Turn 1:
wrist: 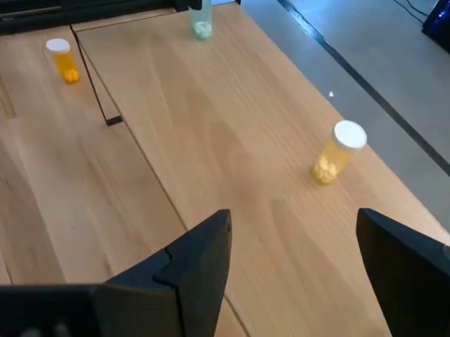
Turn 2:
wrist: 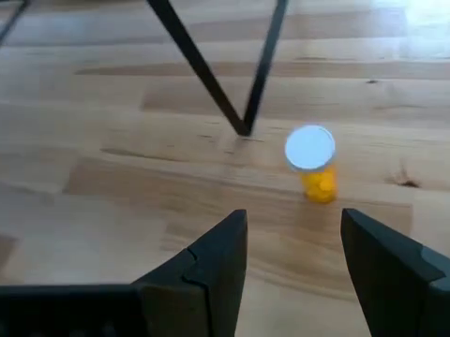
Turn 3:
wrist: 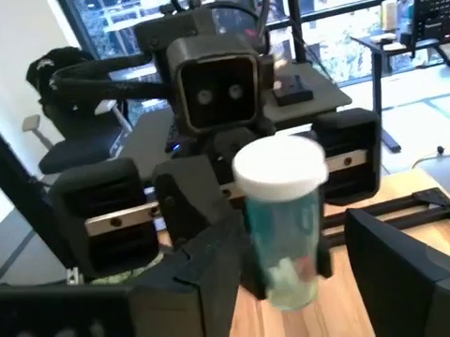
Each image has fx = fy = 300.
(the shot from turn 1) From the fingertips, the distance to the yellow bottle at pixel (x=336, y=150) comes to 0.139 m.
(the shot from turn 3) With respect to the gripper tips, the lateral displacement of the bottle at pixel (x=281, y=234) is 0.007 m left.
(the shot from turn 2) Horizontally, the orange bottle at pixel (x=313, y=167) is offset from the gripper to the right.
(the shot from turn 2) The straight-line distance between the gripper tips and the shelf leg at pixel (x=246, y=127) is 0.144 m.
